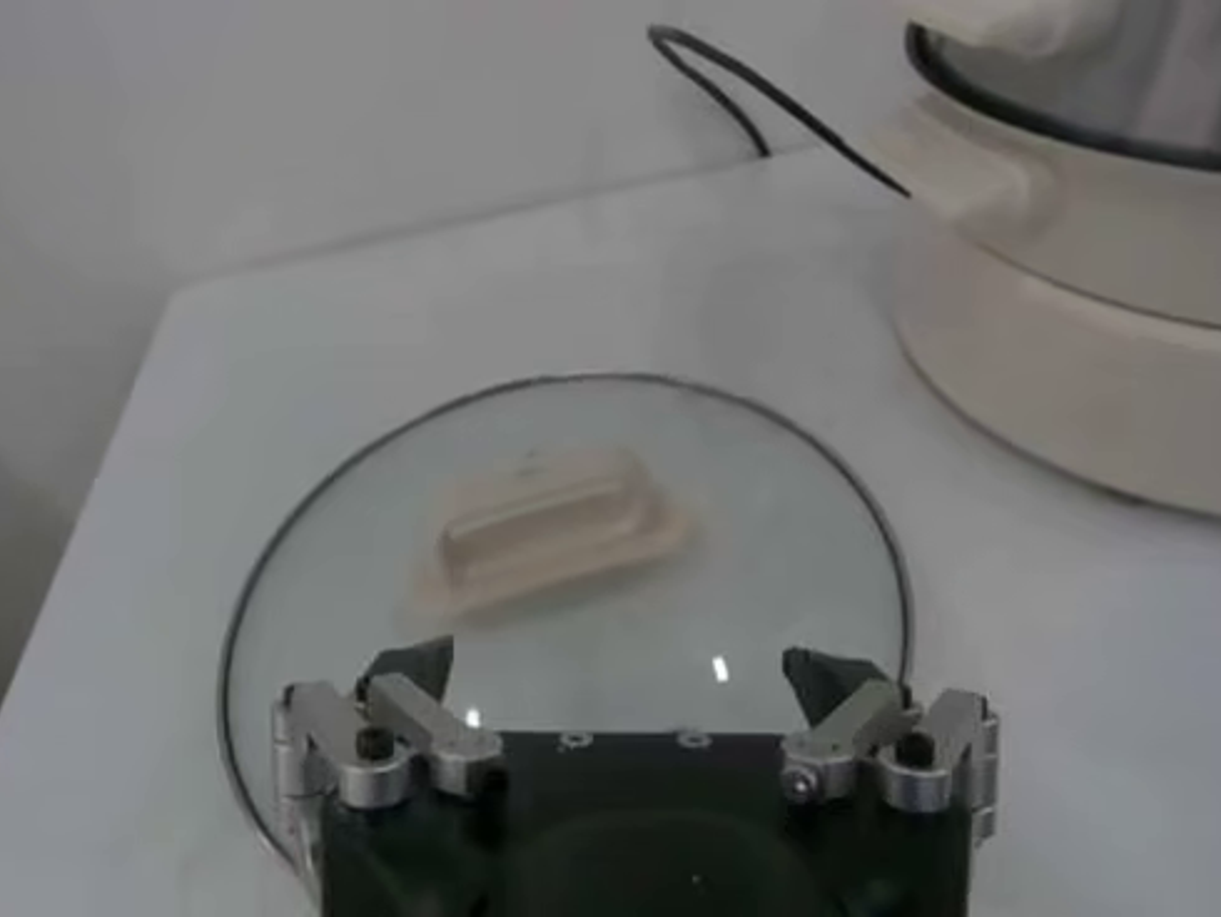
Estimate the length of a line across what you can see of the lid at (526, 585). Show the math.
Actual size ≈ 28.6 cm
Edges: (224, 654), (873, 506)
Size in the image = √((873 - 224)² + (654 - 506)²) = 666 px
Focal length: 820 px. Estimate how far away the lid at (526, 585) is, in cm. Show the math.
Distance = focal length × actual size / size in the image = 820 × 28.6 / 666 = 35.2 cm
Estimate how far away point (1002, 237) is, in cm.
31.1
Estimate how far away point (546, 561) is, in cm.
32.2
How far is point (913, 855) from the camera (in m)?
0.14
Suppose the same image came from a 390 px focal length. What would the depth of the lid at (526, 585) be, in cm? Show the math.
Distance = focal length × actual size / size in the image = 390 × 28.6 / 666 = 16.7 cm
